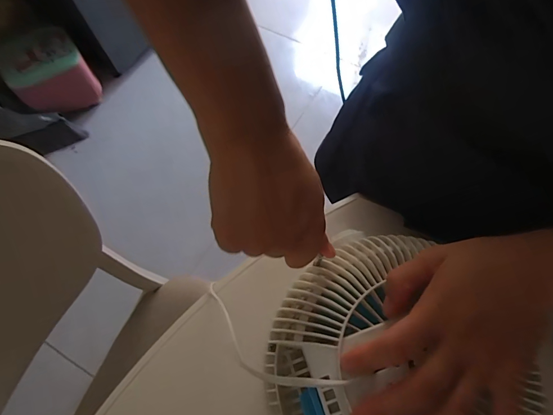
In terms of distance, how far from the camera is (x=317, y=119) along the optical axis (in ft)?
4.593

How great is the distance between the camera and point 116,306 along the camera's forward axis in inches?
45.46

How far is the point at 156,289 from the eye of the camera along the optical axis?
70.9cm

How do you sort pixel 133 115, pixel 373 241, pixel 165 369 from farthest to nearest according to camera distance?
pixel 133 115 → pixel 165 369 → pixel 373 241

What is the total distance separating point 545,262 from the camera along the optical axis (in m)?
0.200

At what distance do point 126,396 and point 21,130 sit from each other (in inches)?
50.64

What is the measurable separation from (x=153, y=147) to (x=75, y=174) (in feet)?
1.002

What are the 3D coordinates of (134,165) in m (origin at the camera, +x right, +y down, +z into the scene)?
(-0.577, -0.171, 1.460)

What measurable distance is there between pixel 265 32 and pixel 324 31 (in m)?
0.814

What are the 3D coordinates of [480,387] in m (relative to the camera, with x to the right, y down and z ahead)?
(0.118, 0.104, 0.192)

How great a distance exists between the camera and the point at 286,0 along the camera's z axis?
1997mm

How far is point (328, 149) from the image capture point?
519 mm

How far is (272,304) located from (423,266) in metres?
0.196

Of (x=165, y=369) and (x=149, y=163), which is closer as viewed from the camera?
(x=165, y=369)

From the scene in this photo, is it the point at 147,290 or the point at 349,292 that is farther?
the point at 147,290

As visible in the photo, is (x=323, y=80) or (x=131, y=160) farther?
(x=323, y=80)

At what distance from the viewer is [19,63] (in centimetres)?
126.2

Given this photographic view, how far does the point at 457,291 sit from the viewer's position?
20.8cm

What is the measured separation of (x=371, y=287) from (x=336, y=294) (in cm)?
2.7

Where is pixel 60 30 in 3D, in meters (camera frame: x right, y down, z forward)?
(-0.803, -0.663, 1.350)

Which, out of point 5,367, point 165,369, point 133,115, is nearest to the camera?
point 165,369

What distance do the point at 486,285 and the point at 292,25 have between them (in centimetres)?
220.2

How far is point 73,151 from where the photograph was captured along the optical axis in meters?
1.372
